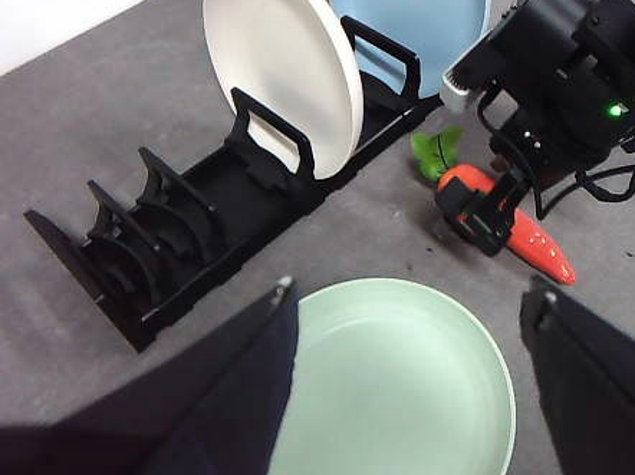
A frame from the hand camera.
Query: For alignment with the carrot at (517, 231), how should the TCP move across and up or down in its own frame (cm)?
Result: It's 8.6cm to the right and 16.4cm down.
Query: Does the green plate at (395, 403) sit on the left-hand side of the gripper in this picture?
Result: Yes.
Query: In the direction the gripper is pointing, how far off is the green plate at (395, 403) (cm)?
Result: The green plate at (395, 403): 26.3cm.
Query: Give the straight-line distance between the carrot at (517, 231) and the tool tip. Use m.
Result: Distance is 0.409m.
